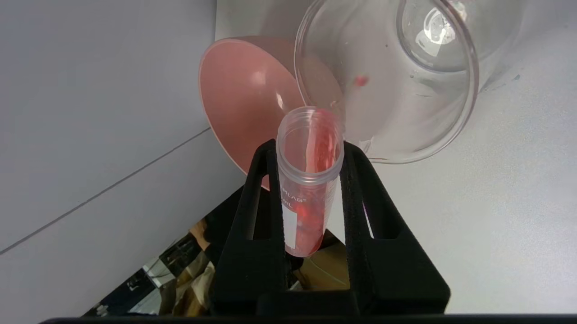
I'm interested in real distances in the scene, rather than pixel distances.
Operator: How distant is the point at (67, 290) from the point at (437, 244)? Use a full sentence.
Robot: Between the point at (437, 244) and the point at (67, 290), the distance is 0.547 meters.
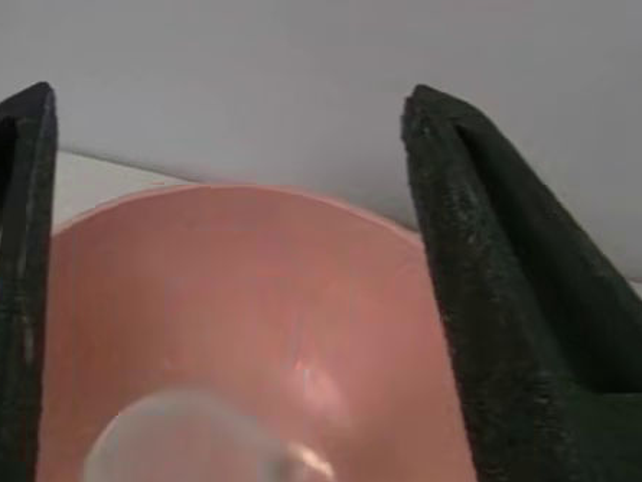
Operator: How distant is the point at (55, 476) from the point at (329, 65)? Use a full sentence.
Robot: Between the point at (329, 65) and the point at (55, 476), the distance is 0.162 meters.
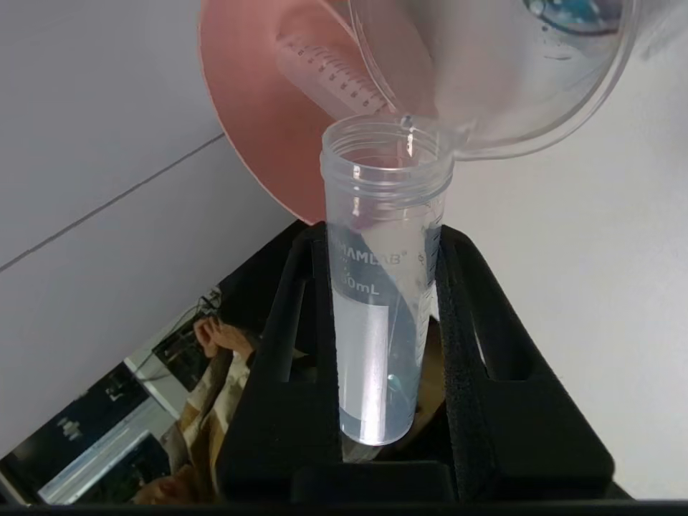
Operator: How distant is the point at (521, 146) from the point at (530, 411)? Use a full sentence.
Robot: Between the point at (530, 411) and the point at (521, 146), the distance is 0.216 meters.
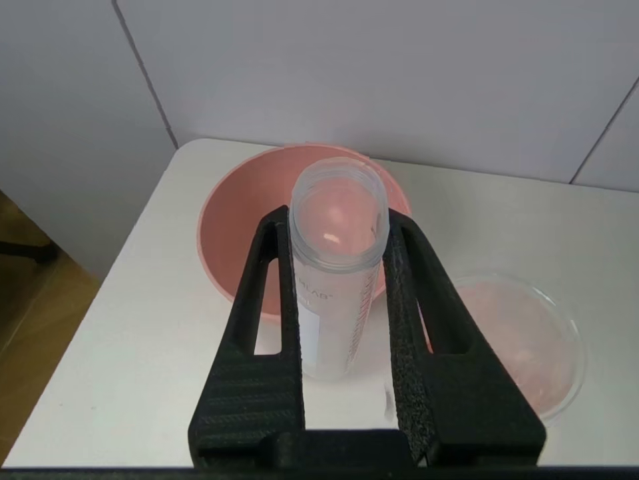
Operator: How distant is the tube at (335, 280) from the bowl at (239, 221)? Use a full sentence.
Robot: Between the bowl at (239, 221) and the tube at (335, 280), the distance is 0.235 meters.
